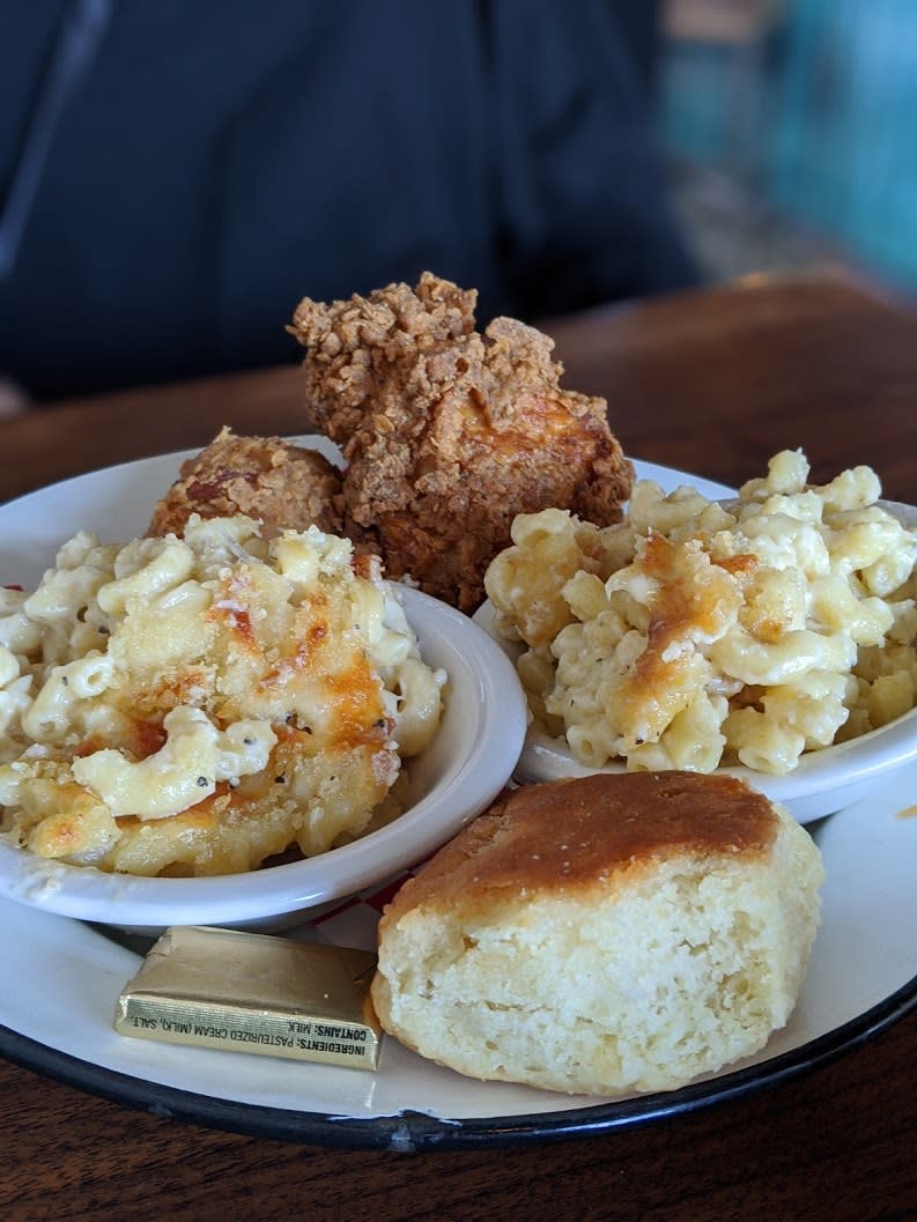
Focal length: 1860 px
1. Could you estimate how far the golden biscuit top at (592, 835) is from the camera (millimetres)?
about 285 mm
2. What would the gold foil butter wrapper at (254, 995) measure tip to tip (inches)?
about 1.5 in
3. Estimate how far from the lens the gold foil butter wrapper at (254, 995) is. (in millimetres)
about 280 mm
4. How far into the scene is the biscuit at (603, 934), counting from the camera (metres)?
about 0.273 m
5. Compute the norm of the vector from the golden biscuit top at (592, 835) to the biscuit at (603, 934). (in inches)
about 0.7 in
